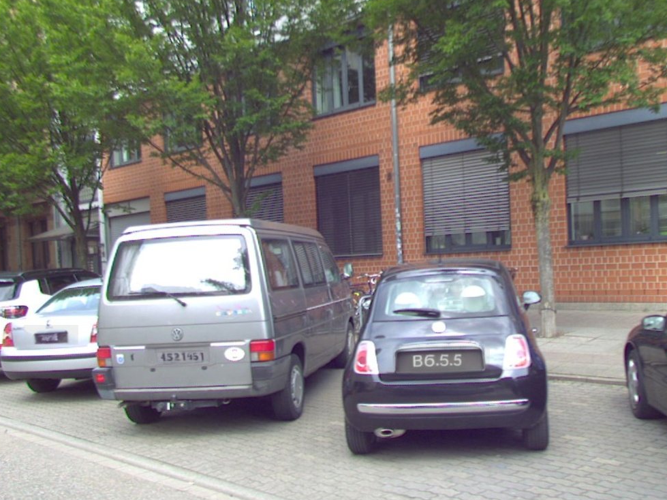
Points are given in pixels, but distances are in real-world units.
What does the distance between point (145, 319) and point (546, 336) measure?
350cm

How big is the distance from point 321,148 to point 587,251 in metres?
7.81

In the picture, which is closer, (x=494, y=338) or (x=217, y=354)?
(x=494, y=338)

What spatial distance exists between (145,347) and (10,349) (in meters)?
3.12

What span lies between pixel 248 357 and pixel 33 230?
28537mm

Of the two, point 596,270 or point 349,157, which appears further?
point 349,157

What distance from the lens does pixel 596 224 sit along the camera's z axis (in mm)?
13353

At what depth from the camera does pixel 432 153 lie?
52.3 ft

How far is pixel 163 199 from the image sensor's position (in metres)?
23.8

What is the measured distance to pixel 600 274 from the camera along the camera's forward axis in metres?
13.2

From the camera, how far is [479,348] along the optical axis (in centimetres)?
490

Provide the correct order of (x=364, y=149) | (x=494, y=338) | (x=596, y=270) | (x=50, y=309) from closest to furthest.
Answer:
(x=494, y=338) < (x=50, y=309) < (x=596, y=270) < (x=364, y=149)

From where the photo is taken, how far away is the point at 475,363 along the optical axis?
15.8ft

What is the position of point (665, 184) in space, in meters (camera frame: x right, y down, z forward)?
(6.21, -1.18, 12.42)

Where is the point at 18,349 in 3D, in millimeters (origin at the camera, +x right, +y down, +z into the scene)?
(-3747, 1154, 8314)

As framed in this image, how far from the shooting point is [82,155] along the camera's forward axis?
63.4ft

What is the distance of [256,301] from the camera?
19.8 feet

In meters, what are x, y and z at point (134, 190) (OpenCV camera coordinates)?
(-7.08, -2.05, 24.90)

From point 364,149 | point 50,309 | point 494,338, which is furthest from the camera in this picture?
point 364,149

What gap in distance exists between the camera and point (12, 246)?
31844mm

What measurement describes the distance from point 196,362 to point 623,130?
400 inches

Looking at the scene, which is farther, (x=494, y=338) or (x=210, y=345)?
(x=210, y=345)

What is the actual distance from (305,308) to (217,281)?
95cm
